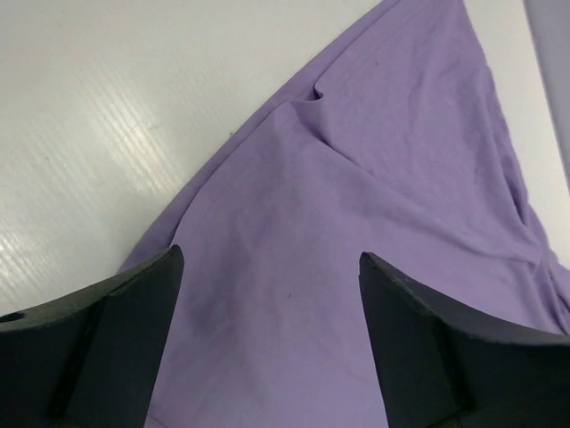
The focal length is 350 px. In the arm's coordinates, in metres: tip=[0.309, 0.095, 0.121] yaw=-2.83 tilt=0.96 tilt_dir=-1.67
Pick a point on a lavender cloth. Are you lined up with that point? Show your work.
Lavender cloth: at (380, 153)
Where the gripper would land if lowered vertically: (199, 235)
Error right in the picture ≈ 0.163 m
Error up in the picture ≈ 0.070 m
Picture right, in the arm's axes = (cos(yaw), sin(yaw)) = (cos(-2.83), sin(-2.83)) = (-0.952, -0.307)
Picture up, in the arm's axes = (-sin(yaw), cos(yaw)) = (0.307, -0.952)
Move = error right · picture right + error up · picture up = 0.163 · (-0.952, -0.307) + 0.070 · (0.307, -0.952) = (-0.134, -0.117) m
Target = tip + move = (0.309, 0.095) + (-0.134, -0.117) = (0.175, -0.022) m
Length of the move = √((-0.134)² + (-0.117)²) = 0.178 m
Lined up (within 0.02 m)? 0.178 ≥ 0.02, so no
